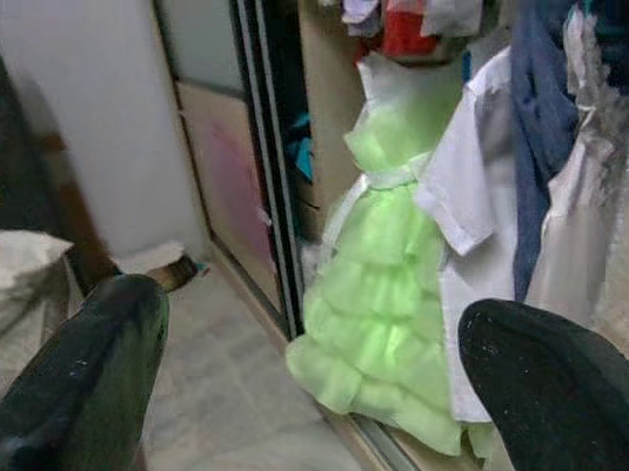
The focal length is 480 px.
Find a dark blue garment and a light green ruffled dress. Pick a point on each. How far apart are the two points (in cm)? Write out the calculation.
Dark blue garment: pixel (546, 114), depth: about 51.6 cm
Light green ruffled dress: pixel (368, 357), depth: about 82.7 cm
Gap across the image: about 34.3 cm
Depth gap = 82.7 - 51.6 = 31.1 cm
Straight-line distance = sqrt(gap across the image^2 + depth gap^2) = sqrt(34.3^2 + 31.1^2) = 46.3 cm
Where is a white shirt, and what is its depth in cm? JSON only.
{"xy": [467, 190], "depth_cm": 56.8}
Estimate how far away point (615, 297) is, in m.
0.321
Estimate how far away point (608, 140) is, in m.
0.532
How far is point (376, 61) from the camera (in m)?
0.716
